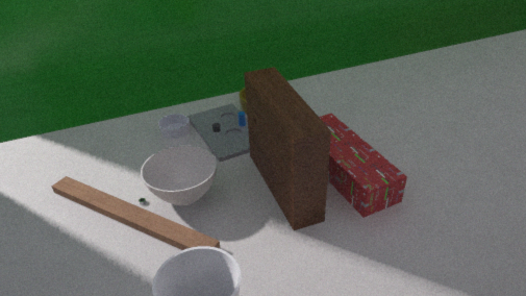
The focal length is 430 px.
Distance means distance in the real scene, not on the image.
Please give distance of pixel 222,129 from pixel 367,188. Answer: 31.4 cm
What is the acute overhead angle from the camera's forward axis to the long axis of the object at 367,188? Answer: 24 deg
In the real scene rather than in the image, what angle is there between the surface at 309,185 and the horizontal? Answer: 90 deg
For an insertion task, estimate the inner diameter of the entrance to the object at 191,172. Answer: 10.4 cm
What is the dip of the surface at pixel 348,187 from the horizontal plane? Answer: 90 deg
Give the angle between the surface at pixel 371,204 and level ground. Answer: 90 deg
